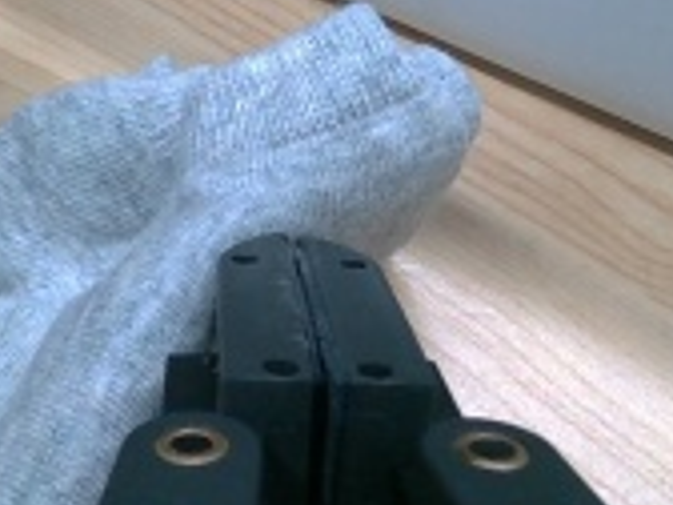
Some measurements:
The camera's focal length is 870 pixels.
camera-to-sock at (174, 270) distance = 9 cm
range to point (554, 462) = 7 cm
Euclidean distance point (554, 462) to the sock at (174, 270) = 4 cm
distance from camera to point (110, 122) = 10 cm
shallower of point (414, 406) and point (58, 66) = point (414, 406)
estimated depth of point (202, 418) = 7 cm
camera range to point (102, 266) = 10 cm
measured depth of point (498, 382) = 14 cm
